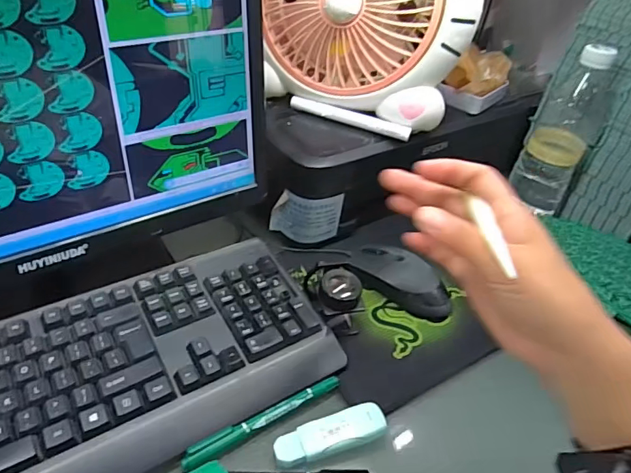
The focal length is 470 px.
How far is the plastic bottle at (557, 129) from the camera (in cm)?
59.3
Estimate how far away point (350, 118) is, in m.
0.54
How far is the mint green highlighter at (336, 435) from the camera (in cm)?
35.7
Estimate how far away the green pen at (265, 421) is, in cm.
37.1
